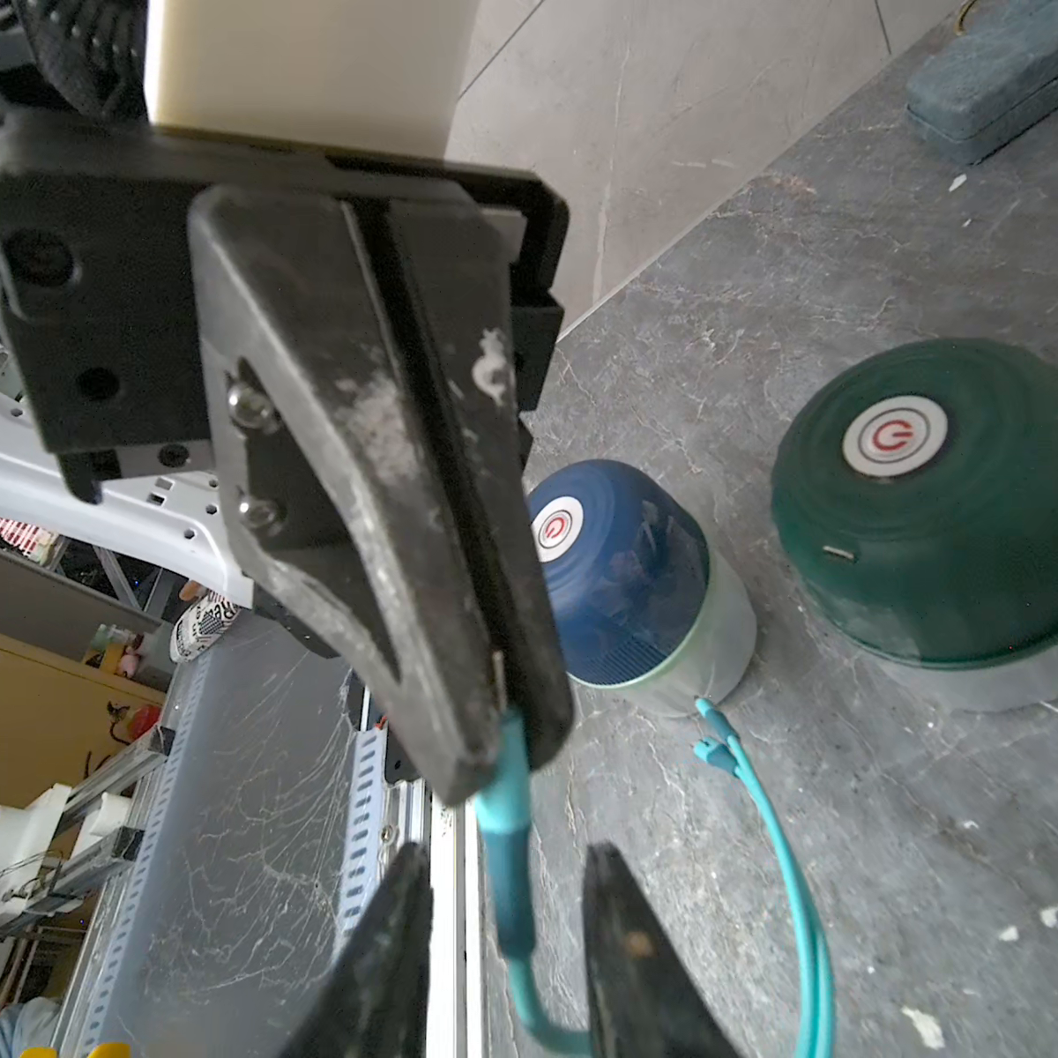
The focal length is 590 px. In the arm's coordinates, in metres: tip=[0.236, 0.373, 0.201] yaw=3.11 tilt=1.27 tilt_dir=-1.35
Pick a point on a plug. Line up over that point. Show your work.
Plug: at (510, 870)
Going straight down, the gripper lands at: (860, 991)
Gap right in the image ~ 0.011 m (as if seen from straight overhead; perspective puts the point's pixel left of the landing spot)
Gap up in the image ~ -0.005 m (as if seen from straight overhead; perspective puts the point's pixel above the landing spot)
Image right, in the arm's axes = (cos(yaw), sin(yaw)) = (cos(3.11), sin(3.11)) = (-1.000, 0.032)
Image up, in the arm's axes = (-sin(yaw), cos(yaw)) = (-0.032, -1.000)
Move = gap right * image right + gap up * image up = 0.011 * (-1.000, 0.032) + (-0.005) * (-0.032, -1.000) = (-0.011, 0.005) m
Goal = tip + move = (0.236, 0.373) + (-0.011, 0.005) = (0.225, 0.378) m
Length of the move = sqrt((-0.011)**2 + 0.005**2) = 0.012 m
Lined up before moving (within 0.02 m)? 0.012 < 0.02, so yes
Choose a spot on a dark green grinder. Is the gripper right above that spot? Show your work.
Dark green grinder: at (951, 513)
Going straight down, the gripper lands at: (860, 991)
Gap right in the image ~ 0.082 m
Gap up in the image ~ 0.081 m
Image right, in the arm's axes = (cos(yaw), sin(yaw)) = (cos(3.11), sin(3.11)) = (-1.000, 0.032)
Image up, in the arm's axes = (-sin(yaw), cos(yaw)) = (-0.032, -1.000)
Move = gap right * image right + gap up * image up = 0.082 * (-1.000, 0.032) + 0.081 * (-0.032, -1.000) = (-0.085, -0.078) m
Goal = tip + move = (0.236, 0.373) + (-0.085, -0.078) = (0.151, 0.295) m
Length of the move = sqrt((-0.085)**2 + (-0.078)**2) = 0.115 m
Lined up (within 0.02 m)? 0.115 >= 0.02, so no
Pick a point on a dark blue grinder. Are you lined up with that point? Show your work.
Dark blue grinder: at (621, 566)
Going straight down, the gripper lands at: (860, 991)
Gap right in the image ~ -0.016 m
Gap up in the image ~ 0.116 m
Image right, in the arm's axes = (cos(yaw), sin(yaw)) = (cos(3.11), sin(3.11)) = (-1.000, 0.032)
Image up, in the arm's axes = (-sin(yaw), cos(yaw)) = (-0.032, -1.000)
Move = gap right * image right + gap up * image up = -0.016 * (-1.000, 0.032) + 0.116 * (-0.032, -1.000) = (0.012, -0.117) m
Goal = tip + move = (0.236, 0.373) + (0.012, -0.117) = (0.248, 0.256) m
Length of the move = sqrt(0.012**2 + (-0.117)**2) = 0.118 m
Lined up (within 0.02 m)? 0.118 >= 0.02, so no
